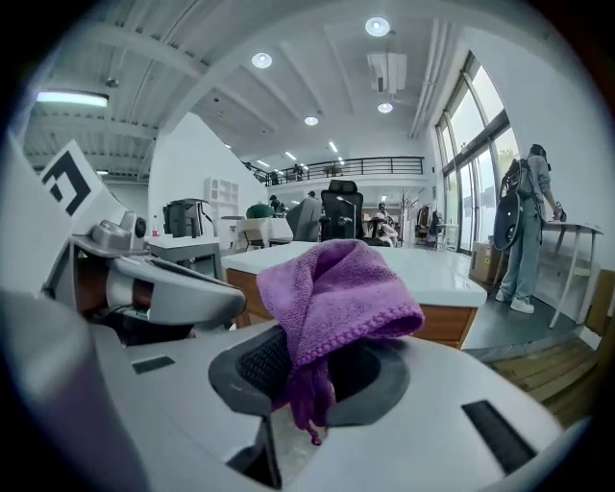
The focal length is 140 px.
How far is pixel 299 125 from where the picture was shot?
4.360m

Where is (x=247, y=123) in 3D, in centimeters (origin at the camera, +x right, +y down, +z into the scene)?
(-207.0, -410.5, 368.2)

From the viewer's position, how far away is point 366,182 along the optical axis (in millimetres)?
5227

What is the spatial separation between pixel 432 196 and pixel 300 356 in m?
6.087

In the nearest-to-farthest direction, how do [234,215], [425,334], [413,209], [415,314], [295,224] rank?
[415,314], [425,334], [295,224], [234,215], [413,209]

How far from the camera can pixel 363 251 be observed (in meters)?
0.106

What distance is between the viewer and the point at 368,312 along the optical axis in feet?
0.209

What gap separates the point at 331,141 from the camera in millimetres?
5027

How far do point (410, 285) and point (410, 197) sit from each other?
21.178 feet

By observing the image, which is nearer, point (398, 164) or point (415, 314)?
point (415, 314)

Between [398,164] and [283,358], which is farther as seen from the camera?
[398,164]

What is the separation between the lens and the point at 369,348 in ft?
0.211

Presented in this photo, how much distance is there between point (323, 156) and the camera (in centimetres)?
574.4

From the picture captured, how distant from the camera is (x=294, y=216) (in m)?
1.243

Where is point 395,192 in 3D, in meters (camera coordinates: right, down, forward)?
(3.338, -2.177, 5.022)

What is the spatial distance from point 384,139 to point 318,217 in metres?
5.743

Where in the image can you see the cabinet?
[453,322]

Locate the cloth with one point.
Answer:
[331,298]

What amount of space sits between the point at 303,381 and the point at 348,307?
0.061 meters
